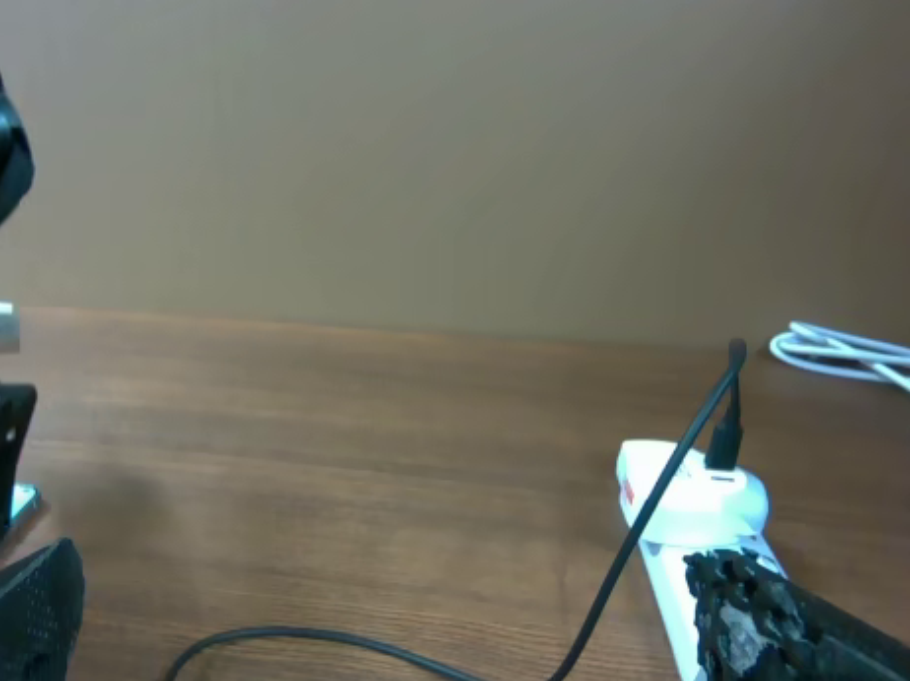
Does this frame include the charger?
yes

